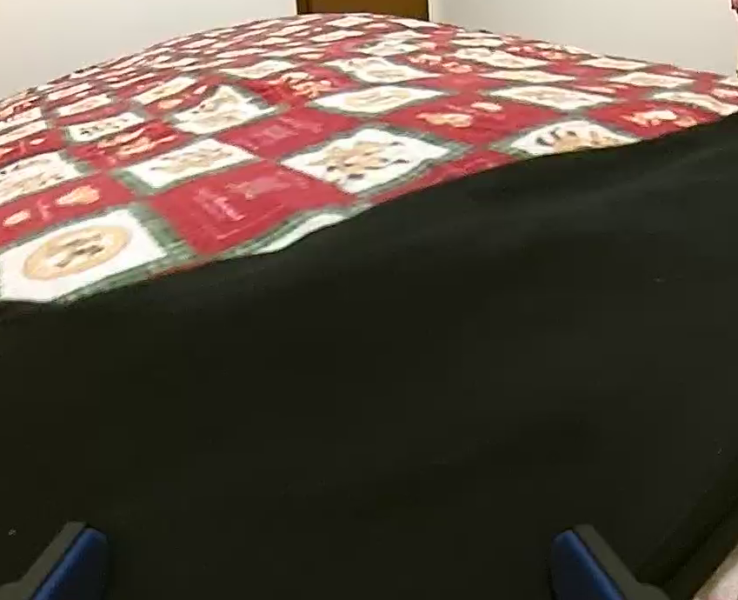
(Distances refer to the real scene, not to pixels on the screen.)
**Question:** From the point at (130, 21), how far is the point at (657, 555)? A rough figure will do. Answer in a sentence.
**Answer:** Measured point to point, the point at (130, 21) and the point at (657, 555) are 99in apart.

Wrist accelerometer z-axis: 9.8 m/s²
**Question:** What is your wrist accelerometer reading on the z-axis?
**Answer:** 9.8 m/s²

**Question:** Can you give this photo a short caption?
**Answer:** Dark fabric before a patchwork blanket

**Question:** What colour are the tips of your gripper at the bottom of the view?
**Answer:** The gripper tips are blue.

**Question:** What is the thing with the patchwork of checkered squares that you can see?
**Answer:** It looks like a patterned quilt or blanket.

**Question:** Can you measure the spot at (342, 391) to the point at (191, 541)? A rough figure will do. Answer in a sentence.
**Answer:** The spot at (342, 391) and the point at (191, 541) are 2in apart.

